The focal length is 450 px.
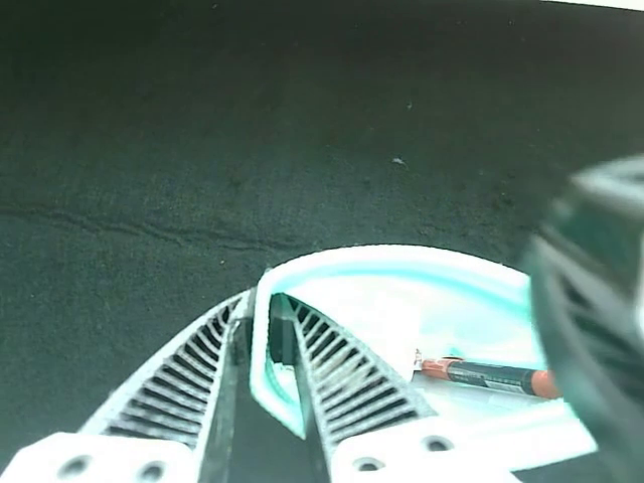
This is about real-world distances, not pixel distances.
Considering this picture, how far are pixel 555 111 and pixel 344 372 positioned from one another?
29.2cm

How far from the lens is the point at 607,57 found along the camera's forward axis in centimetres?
32.1

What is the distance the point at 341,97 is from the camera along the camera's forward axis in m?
0.372

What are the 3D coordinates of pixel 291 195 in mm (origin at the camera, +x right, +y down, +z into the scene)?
(-23, -34, 348)

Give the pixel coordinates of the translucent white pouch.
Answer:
(404, 258)

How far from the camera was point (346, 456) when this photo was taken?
0.250 ft

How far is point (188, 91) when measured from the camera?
1.379 ft

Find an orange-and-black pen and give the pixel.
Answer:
(494,378)

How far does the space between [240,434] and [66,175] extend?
0.938 feet

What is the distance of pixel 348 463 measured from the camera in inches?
2.94

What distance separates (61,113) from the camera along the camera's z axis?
0.450 meters

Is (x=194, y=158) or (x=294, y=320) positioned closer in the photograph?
(x=294, y=320)

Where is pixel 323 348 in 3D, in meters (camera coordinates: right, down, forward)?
(0.000, 0.026, 0.109)

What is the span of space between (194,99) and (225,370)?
36.0cm

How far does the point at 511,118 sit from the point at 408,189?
0.089 m

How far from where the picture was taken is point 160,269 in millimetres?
353

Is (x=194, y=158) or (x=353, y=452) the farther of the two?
(x=194, y=158)

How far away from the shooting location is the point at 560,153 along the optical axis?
303 mm

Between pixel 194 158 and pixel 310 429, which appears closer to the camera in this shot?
pixel 310 429
